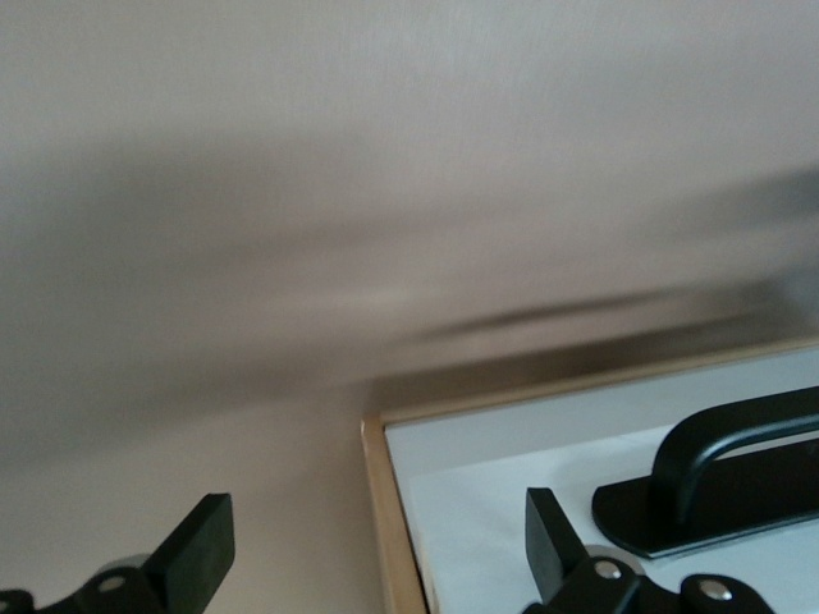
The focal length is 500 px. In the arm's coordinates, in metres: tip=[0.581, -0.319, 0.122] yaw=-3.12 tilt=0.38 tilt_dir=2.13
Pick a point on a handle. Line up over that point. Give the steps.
Handle: at (721, 429)
Going straight down, the gripper lands at: (346, 328)
Error right in the image ~ 0.143 m
Error up in the image ~ -0.006 m
Image right, in the arm's axes = (cos(yaw), sin(yaw)) = (cos(-3.12), sin(-3.12)) = (-1.000, -0.022)
Image up, in the arm's axes = (-sin(yaw), cos(yaw)) = (0.022, -1.000)
Move = error right * image right + error up * image up = 0.143 * (-1.000, -0.022) + (-0.006) * (0.022, -1.000) = (-0.143, 0.003) m
Goal = tip + move = (0.581, -0.319) + (-0.143, 0.003) = (0.438, -0.316) m
Length of the move = sqrt((-0.143)**2 + 0.003**2) = 0.143 m
Lined up already (within 0.02 m)? 0.143 >= 0.02, so no
